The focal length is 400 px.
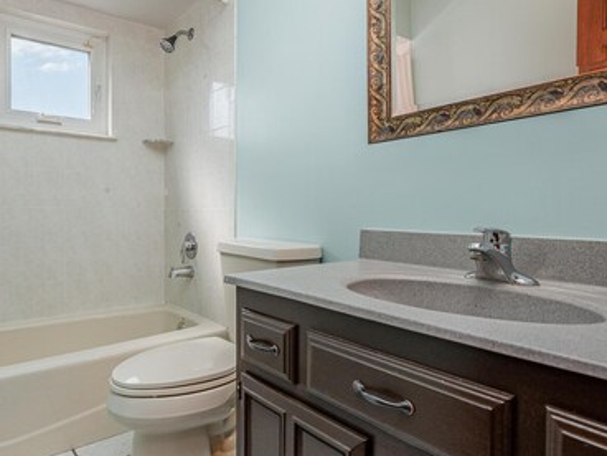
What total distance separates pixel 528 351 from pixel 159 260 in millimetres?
2310

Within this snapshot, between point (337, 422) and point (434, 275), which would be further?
point (434, 275)

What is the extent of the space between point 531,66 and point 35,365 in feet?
6.09

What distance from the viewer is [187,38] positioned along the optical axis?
2210mm

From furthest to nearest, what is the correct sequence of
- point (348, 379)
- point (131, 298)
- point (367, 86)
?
point (131, 298)
point (367, 86)
point (348, 379)

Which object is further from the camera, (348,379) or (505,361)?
(348,379)

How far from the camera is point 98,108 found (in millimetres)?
2223

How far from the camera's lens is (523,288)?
0.94 metres

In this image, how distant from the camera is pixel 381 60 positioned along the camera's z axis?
1.27 metres

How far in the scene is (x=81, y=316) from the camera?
2.14 metres

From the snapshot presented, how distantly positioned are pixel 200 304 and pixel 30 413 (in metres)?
0.93

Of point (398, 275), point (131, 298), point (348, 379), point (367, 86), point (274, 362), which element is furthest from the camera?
point (131, 298)

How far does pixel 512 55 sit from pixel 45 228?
87.4 inches

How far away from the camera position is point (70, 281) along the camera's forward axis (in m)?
2.13

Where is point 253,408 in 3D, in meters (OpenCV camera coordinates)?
(-0.13, 0.44, 0.99)

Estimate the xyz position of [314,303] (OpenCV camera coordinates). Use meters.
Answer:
(0.01, 0.15, 0.80)

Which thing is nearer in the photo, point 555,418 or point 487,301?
point 555,418

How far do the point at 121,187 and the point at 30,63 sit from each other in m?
0.82

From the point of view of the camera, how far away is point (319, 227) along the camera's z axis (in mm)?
1497

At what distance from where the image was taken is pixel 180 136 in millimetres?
2320

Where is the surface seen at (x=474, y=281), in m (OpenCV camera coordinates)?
(0.39, 0.13, 1.01)

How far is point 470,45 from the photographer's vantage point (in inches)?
43.5

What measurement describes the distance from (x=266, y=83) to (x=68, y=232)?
1.41 meters
